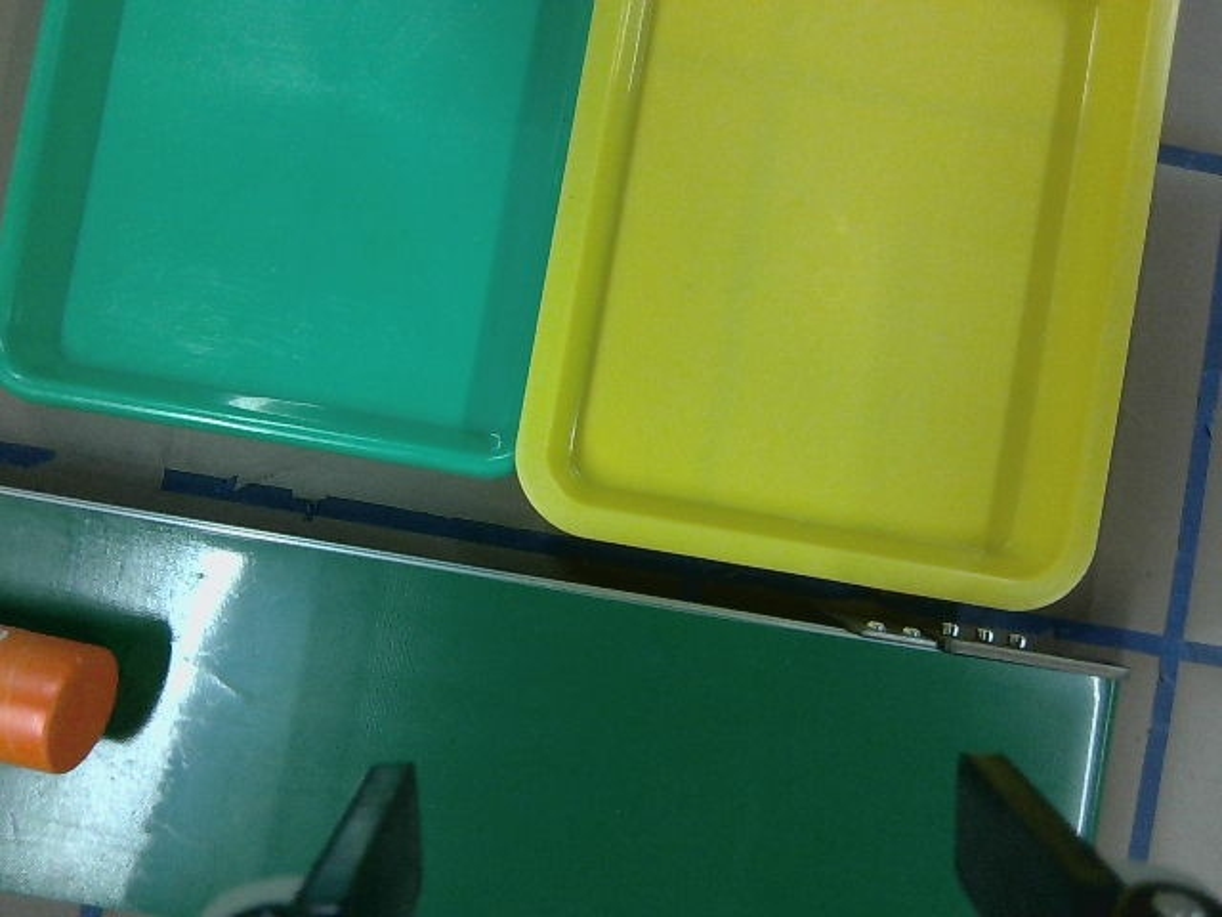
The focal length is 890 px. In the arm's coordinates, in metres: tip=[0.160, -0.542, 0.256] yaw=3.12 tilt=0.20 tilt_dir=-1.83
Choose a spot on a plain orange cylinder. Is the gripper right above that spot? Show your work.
Plain orange cylinder: at (58, 682)
Spot straight below the gripper: (625, 649)
Error right in the image ≈ -0.203 m
Error up in the image ≈ -0.004 m
Image right, in the arm's axes = (cos(yaw), sin(yaw)) = (cos(3.12), sin(3.12)) = (-1.000, 0.022)
Image up, in the arm's axes = (-sin(yaw), cos(yaw)) = (-0.022, -1.000)
Move = error right · image right + error up · image up = -0.203 · (-1.000, 0.022) + (-0.004) · (-0.022, -1.000) = (0.203, 0.000) m
Goal = tip + move = (0.160, -0.542) + (0.203, 0.000) = (0.363, -0.542) m
Distance to move = √(0.203² + 0.000²) = 0.203 m
Lined up (within 0.02 m)? 0.203 ≥ 0.02, so no
